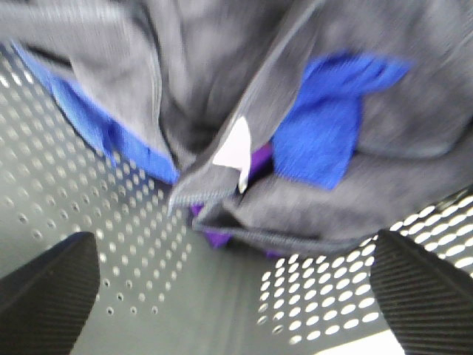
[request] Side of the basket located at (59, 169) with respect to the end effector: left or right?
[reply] left
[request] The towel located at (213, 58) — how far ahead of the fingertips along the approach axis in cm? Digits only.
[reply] 10.1
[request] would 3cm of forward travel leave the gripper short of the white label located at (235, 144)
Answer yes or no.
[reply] yes
